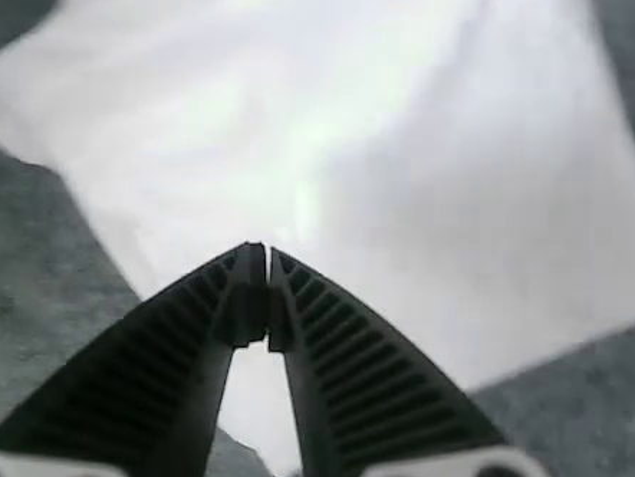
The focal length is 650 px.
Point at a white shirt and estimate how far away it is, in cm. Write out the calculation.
Location: (339, 101)
Endpoints: (74, 199), (596, 25)
Span in pixels = sqrt((596 - 74)^2 + (199 - 25)^2) = 550 px
Actual span: about 16.0 cm
Distance from the camera = focal length * actual span / span in pixels = 650 * 16.0 / 550 = 18.9 cm
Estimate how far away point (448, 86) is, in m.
0.187
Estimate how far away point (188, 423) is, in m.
0.091
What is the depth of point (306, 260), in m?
0.207
